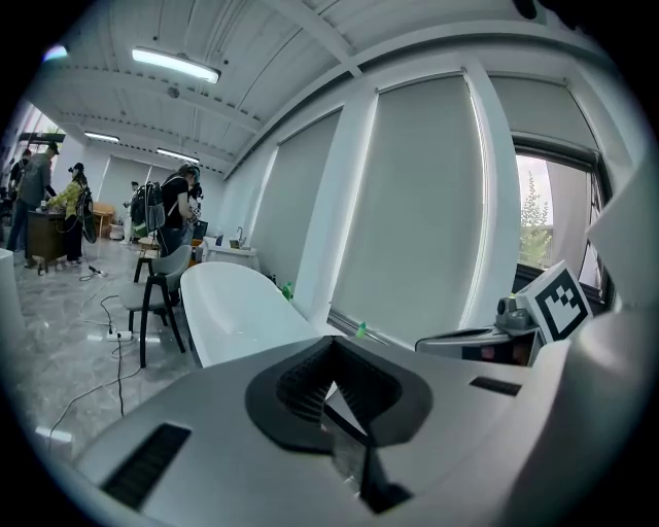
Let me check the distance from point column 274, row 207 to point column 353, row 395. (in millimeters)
About 2021 mm.
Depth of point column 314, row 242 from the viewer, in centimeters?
Close to 99.7 cm.
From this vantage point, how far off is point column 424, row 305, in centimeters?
About 70.5 cm from the camera.
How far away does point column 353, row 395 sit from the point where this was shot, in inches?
It's about 3.0 in away.
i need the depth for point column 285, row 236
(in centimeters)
Approximately 156.4 cm.
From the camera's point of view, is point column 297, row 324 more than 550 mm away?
Yes.
